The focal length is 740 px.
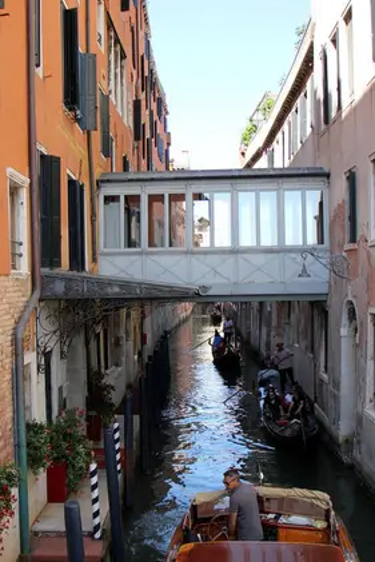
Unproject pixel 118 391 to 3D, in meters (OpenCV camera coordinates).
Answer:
(-1.71, 2.72, 18.24)

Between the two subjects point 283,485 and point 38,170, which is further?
point 283,485

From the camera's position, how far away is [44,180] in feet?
32.7

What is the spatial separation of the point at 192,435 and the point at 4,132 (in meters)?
10.8

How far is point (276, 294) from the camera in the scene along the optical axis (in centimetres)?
1586

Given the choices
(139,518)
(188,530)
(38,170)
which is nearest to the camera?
(188,530)

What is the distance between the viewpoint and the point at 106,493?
10.4 meters

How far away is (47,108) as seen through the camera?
10.3m

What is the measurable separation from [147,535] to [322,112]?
9.79m

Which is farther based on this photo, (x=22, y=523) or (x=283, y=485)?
(x=283, y=485)

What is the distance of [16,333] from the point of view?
8140 mm

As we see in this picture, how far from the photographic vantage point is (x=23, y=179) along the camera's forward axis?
8.66 m

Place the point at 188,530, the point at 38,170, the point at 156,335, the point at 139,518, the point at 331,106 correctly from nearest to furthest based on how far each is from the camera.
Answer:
the point at 188,530 < the point at 38,170 < the point at 139,518 < the point at 331,106 < the point at 156,335

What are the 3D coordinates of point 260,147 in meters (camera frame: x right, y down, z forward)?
(3.12, -5.68, 31.40)

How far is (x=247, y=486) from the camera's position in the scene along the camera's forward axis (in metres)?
7.17

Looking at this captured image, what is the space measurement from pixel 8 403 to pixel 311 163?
11782 millimetres

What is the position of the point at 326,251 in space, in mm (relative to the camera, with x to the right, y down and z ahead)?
(2913, -618, 15591)

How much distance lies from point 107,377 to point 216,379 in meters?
9.81

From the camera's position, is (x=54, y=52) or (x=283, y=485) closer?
(x=54, y=52)

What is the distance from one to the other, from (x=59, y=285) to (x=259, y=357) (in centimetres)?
2185

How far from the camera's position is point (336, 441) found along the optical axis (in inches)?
553

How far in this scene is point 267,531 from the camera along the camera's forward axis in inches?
308

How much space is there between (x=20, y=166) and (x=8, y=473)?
357 centimetres
